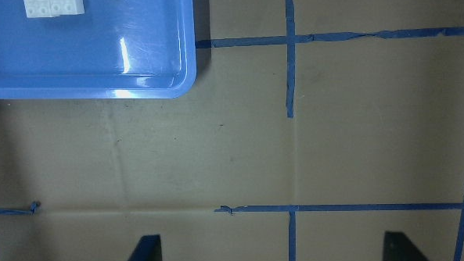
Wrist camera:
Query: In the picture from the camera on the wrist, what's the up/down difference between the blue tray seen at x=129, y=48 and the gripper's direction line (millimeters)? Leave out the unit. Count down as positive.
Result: -103
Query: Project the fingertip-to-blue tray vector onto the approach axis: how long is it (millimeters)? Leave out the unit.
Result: 317
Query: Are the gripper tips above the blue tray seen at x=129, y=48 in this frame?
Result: no
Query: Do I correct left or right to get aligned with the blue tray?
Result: left
